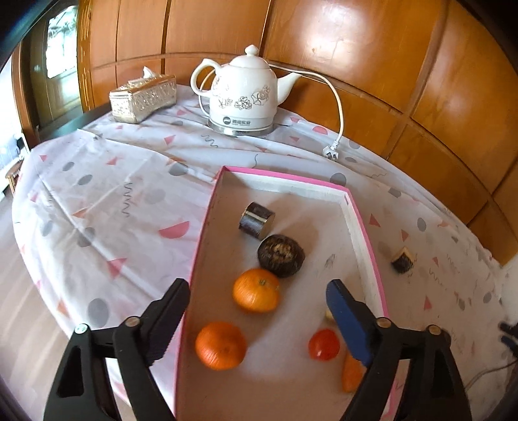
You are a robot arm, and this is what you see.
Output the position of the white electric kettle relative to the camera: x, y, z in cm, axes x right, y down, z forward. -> [-2.3, -25.2, 32.2]
